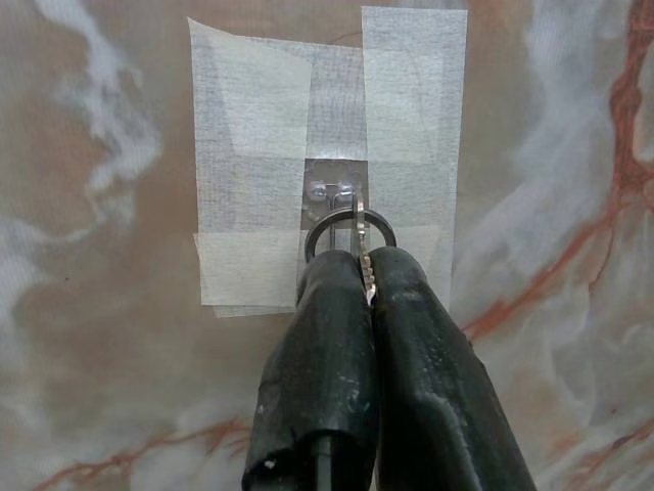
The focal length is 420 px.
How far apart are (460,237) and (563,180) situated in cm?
4.5

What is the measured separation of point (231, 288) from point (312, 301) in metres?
0.08

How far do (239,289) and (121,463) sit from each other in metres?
0.10

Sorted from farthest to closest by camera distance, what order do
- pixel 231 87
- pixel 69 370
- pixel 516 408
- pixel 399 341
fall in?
1. pixel 516 408
2. pixel 69 370
3. pixel 231 87
4. pixel 399 341

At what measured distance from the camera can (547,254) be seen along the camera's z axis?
172 millimetres

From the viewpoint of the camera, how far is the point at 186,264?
140mm

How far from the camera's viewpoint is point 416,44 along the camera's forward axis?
0.12 m

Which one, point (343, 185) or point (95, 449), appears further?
point (95, 449)

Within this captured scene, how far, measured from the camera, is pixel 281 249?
144 mm

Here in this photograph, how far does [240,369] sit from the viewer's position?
16.3cm

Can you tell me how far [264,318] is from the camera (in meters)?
0.15

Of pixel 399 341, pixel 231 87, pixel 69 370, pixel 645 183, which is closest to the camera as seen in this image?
pixel 399 341

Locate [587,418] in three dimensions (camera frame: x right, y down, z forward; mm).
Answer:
(144, 99, 227)

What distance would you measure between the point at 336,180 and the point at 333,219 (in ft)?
0.04

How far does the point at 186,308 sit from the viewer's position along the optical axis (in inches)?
5.79

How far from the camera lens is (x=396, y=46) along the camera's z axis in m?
0.12

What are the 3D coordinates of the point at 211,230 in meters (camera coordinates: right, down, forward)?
(-0.038, -0.003, 0.136)

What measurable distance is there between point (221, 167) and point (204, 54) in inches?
1.26

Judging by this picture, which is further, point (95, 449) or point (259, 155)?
point (95, 449)

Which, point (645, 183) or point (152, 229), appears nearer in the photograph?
point (152, 229)

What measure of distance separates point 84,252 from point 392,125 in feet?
0.35

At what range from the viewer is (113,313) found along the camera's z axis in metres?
0.14

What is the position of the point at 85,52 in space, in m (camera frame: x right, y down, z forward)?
(-0.064, -0.050, 0.110)
